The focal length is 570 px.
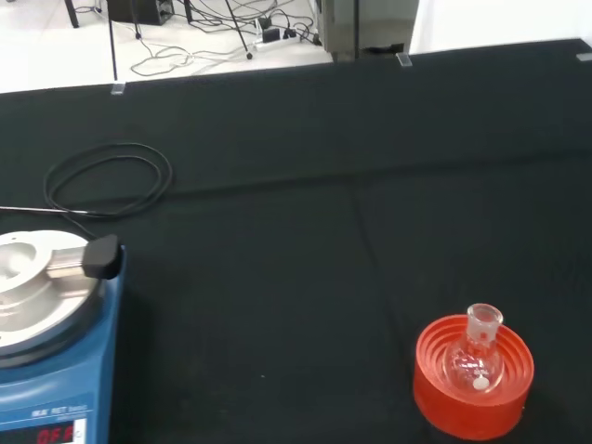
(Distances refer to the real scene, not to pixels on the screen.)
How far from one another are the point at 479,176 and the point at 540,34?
32.66 inches

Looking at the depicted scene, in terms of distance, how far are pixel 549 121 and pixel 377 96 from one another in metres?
0.259

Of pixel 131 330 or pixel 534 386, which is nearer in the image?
pixel 534 386

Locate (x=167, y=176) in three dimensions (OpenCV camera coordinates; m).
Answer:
(-0.175, -0.063, 0.778)

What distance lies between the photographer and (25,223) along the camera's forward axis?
2.340ft

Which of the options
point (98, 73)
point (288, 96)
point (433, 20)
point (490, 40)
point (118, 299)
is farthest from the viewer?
point (98, 73)

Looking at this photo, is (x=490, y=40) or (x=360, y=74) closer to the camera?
(x=360, y=74)

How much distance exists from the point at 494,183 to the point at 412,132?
0.154 meters

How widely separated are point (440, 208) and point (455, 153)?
12.4 centimetres

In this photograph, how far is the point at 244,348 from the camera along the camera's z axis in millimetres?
556

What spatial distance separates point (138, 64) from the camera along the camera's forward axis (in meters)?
2.684

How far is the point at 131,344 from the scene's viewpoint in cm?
56.7

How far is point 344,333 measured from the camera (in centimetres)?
56.5

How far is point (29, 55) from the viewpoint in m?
2.805

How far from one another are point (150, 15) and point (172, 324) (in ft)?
9.027

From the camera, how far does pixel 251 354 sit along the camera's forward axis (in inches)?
21.68

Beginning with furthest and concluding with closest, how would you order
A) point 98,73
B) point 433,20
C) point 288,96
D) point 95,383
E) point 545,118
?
point 98,73, point 433,20, point 288,96, point 545,118, point 95,383

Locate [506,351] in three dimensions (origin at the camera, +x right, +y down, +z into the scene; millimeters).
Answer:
(179, 111, 487)

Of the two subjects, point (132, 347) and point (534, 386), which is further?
point (132, 347)

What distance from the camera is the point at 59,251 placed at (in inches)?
19.96

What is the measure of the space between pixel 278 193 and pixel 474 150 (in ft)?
0.931

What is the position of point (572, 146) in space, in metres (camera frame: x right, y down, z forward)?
(0.380, -0.105, 0.789)

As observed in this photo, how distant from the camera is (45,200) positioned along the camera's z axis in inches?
29.46
